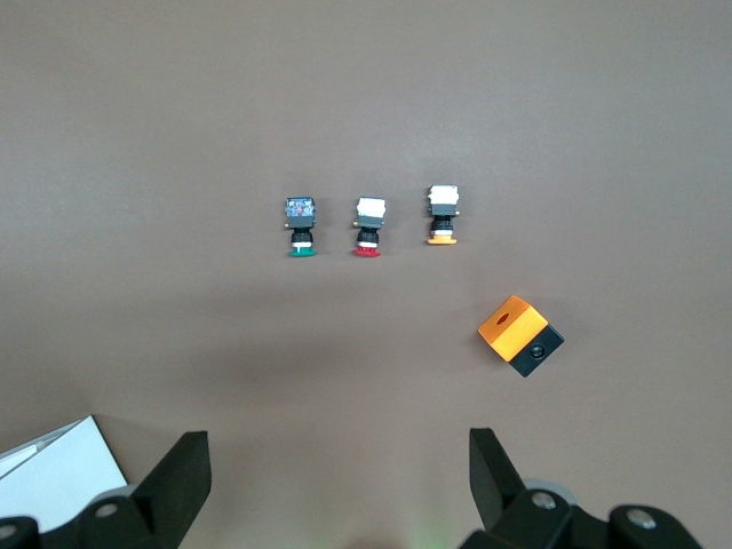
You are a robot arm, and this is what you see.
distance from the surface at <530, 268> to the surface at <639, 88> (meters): 0.271
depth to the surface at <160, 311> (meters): 0.633
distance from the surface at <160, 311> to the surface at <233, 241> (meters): 0.149
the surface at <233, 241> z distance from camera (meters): 0.616
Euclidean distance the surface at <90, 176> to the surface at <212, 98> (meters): 0.202
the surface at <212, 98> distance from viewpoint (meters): 0.587
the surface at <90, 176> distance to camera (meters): 0.605
